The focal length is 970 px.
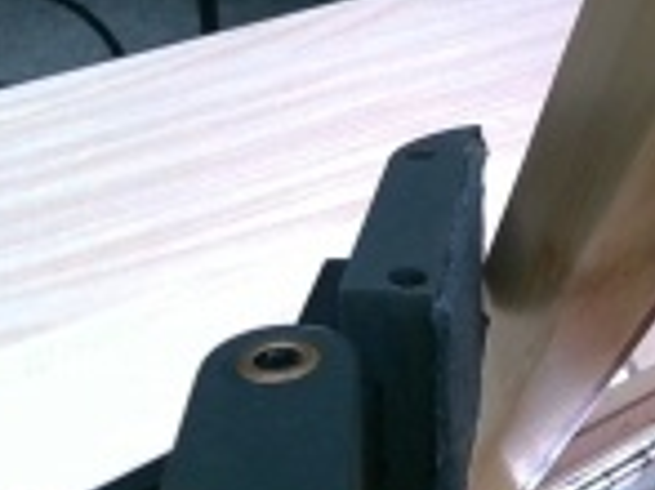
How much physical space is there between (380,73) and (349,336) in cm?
33.5

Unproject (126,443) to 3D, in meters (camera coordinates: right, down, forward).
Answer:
(-0.054, 0.056, 0.299)

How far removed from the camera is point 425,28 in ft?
1.39

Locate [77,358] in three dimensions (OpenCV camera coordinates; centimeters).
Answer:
(-7.2, 3.3, 31.9)

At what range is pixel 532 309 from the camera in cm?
10.3

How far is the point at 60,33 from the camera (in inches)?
55.75

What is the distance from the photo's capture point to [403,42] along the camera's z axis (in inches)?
16.39

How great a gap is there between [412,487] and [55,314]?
26.3 cm

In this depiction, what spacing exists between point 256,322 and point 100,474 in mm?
65

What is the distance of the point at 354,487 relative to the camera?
0.06 m

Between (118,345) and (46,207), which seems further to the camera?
(46,207)

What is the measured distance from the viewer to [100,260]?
343 mm

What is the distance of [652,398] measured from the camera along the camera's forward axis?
204 mm

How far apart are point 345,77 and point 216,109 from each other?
0.05 meters

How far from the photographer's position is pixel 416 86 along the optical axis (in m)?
0.40

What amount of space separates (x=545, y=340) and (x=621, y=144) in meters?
0.03

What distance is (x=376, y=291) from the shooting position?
0.08 meters

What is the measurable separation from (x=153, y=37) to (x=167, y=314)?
3.730ft

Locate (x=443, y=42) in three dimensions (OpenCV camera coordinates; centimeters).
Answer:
(5.1, -8.8, 41.6)
